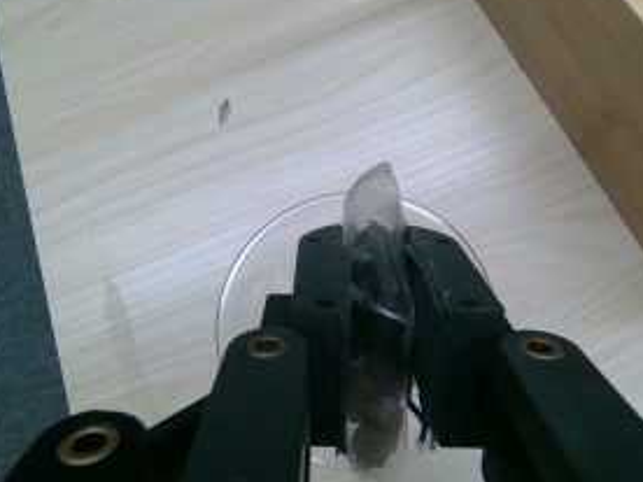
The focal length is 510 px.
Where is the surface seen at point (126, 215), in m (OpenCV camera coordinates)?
(-0.097, -0.013, 0.254)

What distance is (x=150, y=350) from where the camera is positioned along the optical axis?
227 mm

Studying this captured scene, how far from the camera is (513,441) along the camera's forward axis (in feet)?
0.229

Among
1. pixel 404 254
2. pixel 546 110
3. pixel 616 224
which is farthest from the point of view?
pixel 546 110

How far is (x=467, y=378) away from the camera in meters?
0.079

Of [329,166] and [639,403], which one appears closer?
[639,403]

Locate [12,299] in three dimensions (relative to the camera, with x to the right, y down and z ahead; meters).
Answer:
(-0.576, 0.109, 0.950)

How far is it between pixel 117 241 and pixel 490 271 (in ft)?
0.580

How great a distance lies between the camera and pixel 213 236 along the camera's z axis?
0.799 ft

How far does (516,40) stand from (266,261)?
0.166m

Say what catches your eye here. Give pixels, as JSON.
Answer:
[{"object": "clear round dish", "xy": [245, 271]}, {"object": "clear sachet", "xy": [373, 303]}]

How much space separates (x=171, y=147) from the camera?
265mm

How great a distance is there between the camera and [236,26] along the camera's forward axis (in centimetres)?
28.9

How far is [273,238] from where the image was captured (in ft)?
0.783

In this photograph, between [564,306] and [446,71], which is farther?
[446,71]

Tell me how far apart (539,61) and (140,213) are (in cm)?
20.7

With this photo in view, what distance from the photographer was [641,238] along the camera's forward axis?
0.702 feet

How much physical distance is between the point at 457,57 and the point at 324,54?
0.070 meters
